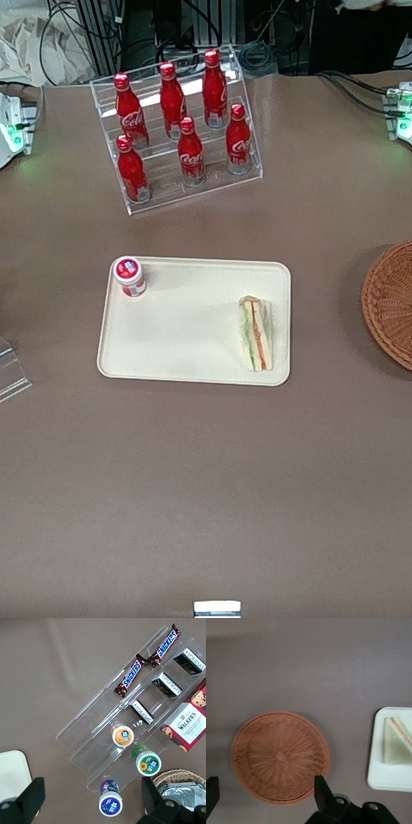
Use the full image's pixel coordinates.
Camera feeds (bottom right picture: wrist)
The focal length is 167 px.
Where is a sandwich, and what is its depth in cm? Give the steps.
Location: (400, 743)
Endpoints: (403, 718), (403, 764)
Span in the image = 764 − 718 = 46 px
Physical span ≈ 14.3 cm
Distance = focal length × physical span ÷ span in the image = 167 × 14.3 ÷ 46 = 51.9 cm
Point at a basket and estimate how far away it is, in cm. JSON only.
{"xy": [280, 757], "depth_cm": 53.9}
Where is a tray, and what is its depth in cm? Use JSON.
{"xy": [394, 781], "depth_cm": 53.2}
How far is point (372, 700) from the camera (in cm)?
50.0
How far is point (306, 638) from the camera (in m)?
0.487
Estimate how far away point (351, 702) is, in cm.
50.5
